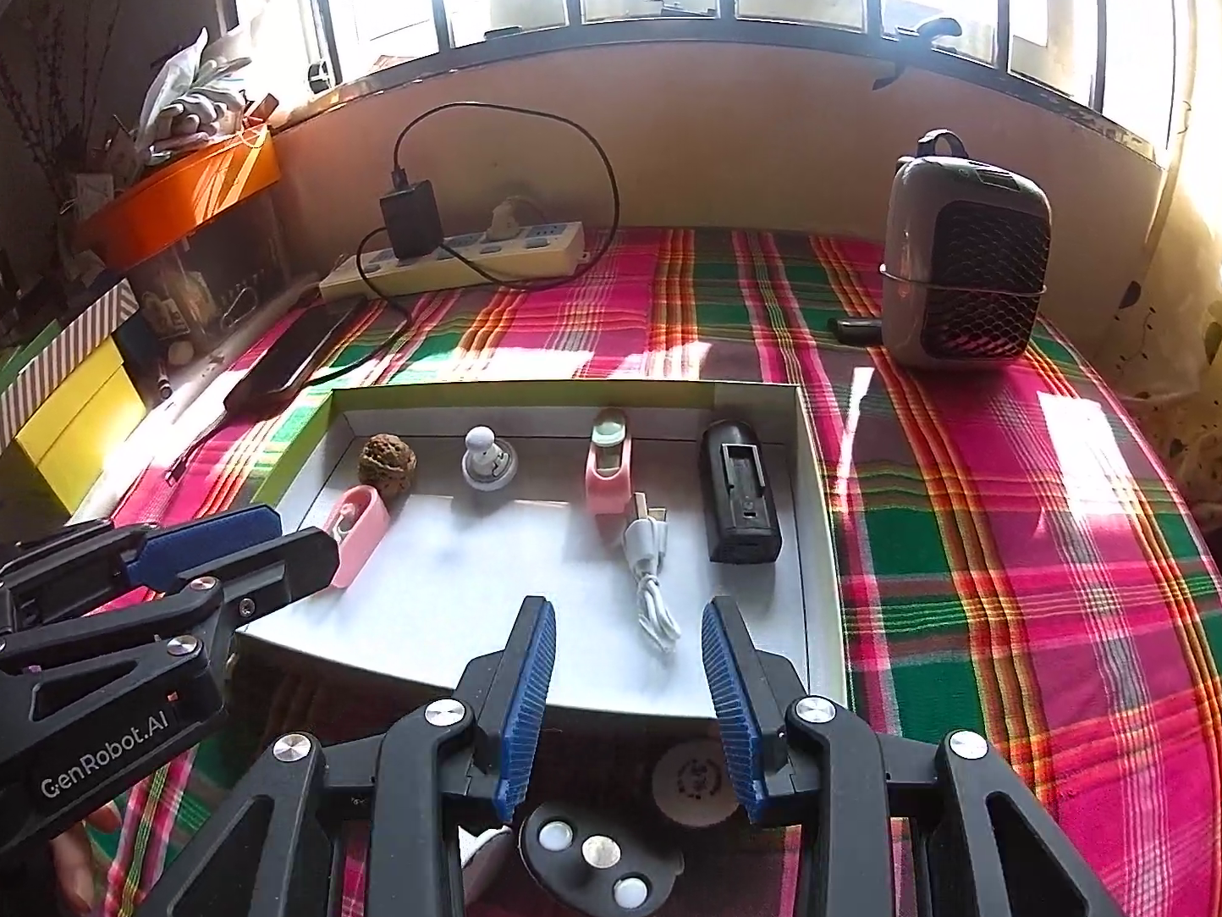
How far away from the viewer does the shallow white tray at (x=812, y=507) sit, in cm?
Approx. 19 cm.

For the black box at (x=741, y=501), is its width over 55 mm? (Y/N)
N.

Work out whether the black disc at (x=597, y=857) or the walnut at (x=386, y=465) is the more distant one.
The walnut.

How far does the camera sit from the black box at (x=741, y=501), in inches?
Approx. 8 in.

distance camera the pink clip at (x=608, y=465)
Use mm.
Approx. 219 mm.

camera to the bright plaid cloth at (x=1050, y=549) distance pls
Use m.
Approx. 0.19 m.

